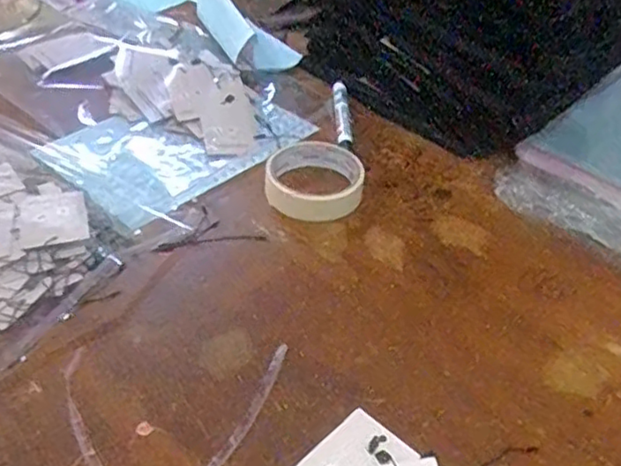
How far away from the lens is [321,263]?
0.525 meters

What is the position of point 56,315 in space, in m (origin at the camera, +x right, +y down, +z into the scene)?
(-0.179, 0.058, 0.457)

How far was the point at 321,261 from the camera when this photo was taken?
0.527 meters

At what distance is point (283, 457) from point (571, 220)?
12.70 inches

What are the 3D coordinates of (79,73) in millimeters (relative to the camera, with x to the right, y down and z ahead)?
(-256, -177, 718)

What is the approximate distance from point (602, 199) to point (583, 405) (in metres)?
0.210

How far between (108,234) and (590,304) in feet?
1.260

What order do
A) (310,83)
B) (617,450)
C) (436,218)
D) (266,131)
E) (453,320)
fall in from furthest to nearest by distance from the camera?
(310,83) → (266,131) → (436,218) → (453,320) → (617,450)

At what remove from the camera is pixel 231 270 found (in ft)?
1.684

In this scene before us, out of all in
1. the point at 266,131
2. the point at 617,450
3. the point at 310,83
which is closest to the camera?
the point at 617,450

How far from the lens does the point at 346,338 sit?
469 millimetres

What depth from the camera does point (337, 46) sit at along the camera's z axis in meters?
0.697

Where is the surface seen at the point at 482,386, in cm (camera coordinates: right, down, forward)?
(11.8, 10.5, 44.5)

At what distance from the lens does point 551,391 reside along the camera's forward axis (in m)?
0.443

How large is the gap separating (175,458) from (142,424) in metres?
0.032

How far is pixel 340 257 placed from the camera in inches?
20.87

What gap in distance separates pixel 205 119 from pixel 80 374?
305 millimetres

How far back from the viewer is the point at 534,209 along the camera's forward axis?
22.43 inches

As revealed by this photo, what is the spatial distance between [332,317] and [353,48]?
33.5 centimetres

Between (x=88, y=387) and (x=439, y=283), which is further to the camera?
(x=439, y=283)

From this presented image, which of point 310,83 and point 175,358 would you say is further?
point 310,83

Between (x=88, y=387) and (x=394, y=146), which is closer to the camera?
(x=88, y=387)

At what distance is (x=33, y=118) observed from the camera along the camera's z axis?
653mm
